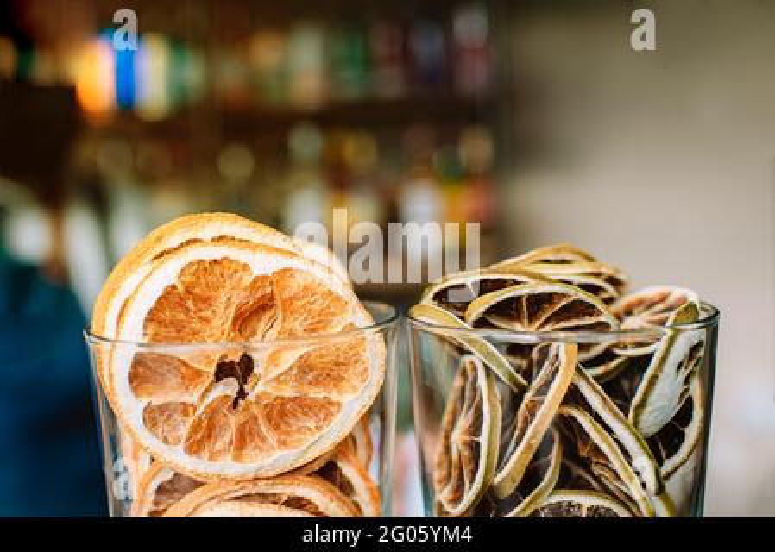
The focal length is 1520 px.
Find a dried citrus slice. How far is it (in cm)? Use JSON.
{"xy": [242, 380], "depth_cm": 40.6}
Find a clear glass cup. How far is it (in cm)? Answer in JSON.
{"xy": [175, 485], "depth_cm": 41.6}
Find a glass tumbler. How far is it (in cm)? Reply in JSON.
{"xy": [251, 425], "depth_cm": 41.1}
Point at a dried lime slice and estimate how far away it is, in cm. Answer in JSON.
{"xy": [466, 440], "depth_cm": 41.5}
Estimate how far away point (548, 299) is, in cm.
41.5
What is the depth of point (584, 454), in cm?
40.7
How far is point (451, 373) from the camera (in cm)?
41.8
